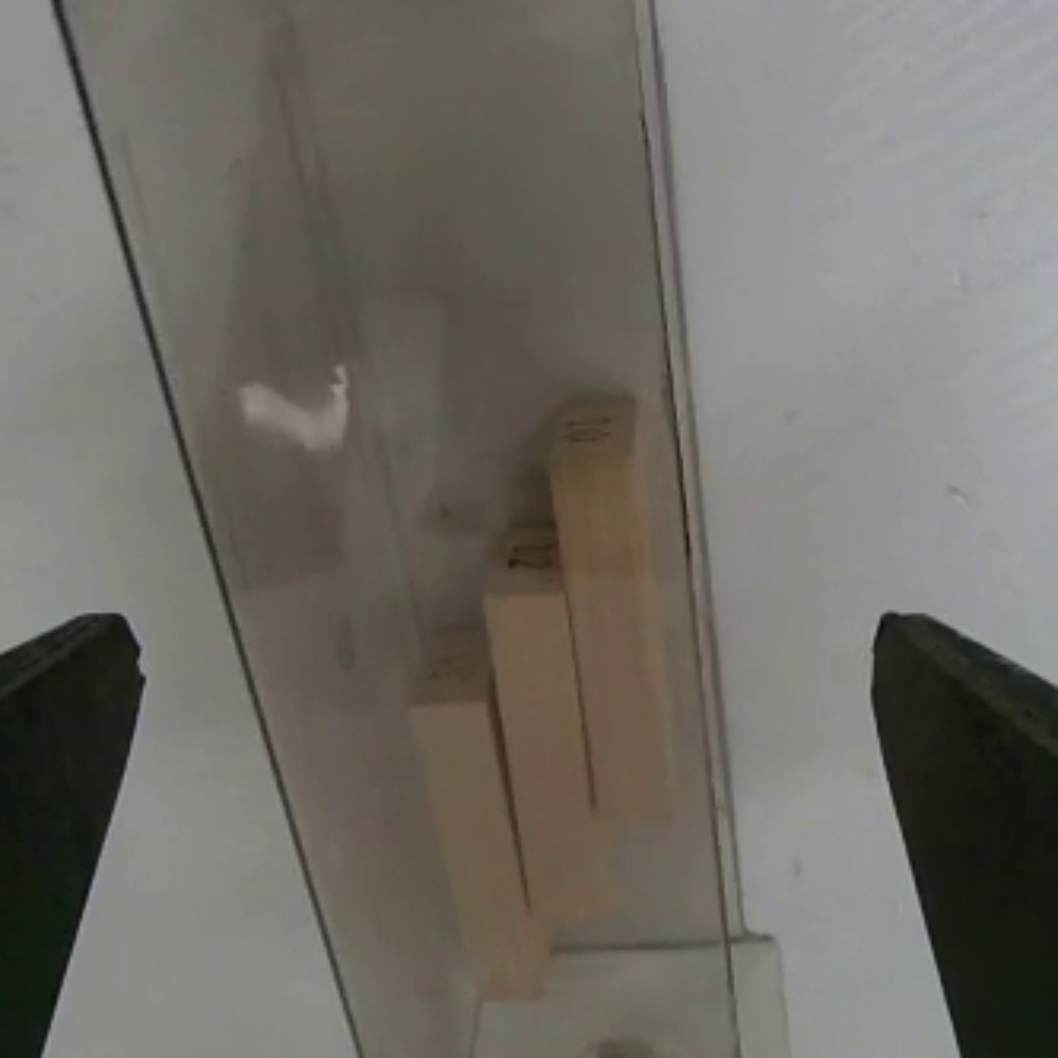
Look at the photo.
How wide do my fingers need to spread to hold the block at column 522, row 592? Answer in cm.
1.4 cm
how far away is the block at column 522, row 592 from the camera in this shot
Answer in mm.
214 mm
